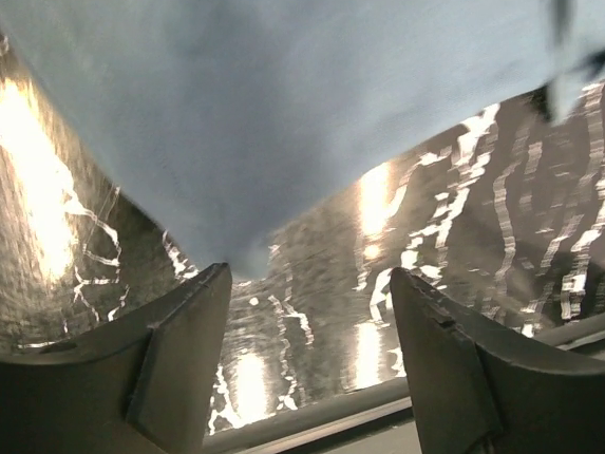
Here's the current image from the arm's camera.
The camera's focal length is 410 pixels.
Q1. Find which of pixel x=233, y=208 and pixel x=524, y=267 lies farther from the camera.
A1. Pixel x=524, y=267.

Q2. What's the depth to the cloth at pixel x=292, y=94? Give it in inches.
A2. 7.1 inches.

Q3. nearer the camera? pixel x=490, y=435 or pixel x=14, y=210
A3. Pixel x=490, y=435.

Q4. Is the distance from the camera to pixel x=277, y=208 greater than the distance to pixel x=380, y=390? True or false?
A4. False.

